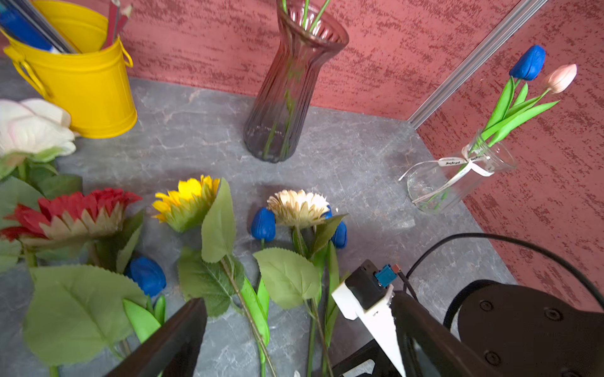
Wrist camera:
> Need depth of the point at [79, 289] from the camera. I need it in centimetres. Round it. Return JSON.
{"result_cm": 17}
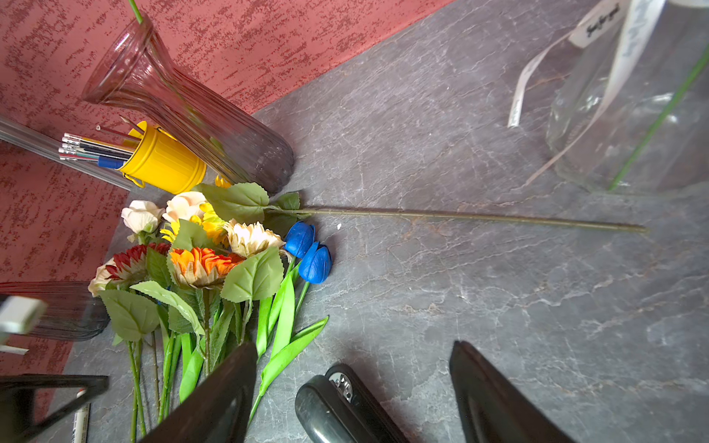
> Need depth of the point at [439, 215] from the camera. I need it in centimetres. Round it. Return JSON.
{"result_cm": 25}
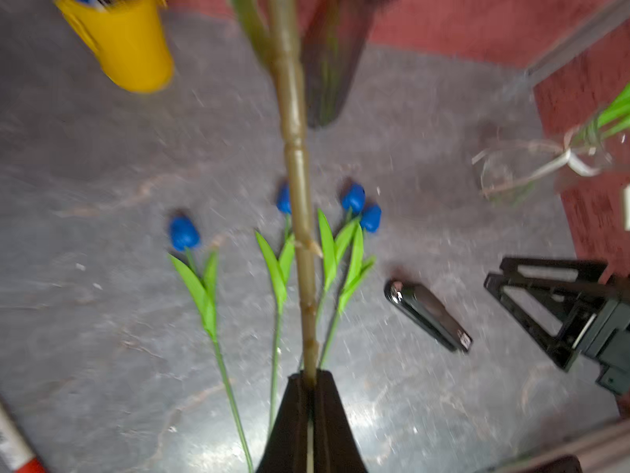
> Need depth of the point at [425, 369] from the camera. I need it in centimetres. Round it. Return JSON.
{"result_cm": 42}
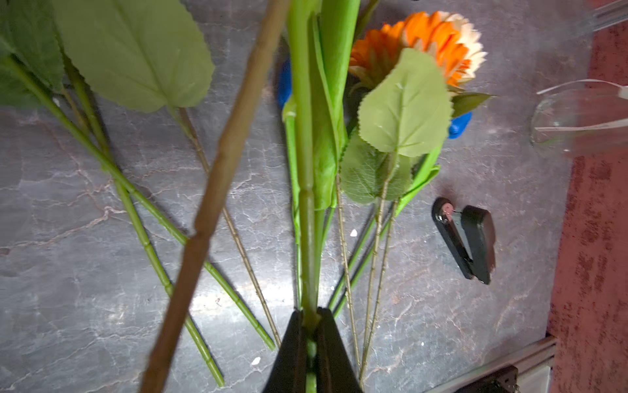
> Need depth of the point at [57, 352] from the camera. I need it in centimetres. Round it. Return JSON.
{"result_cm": 16}
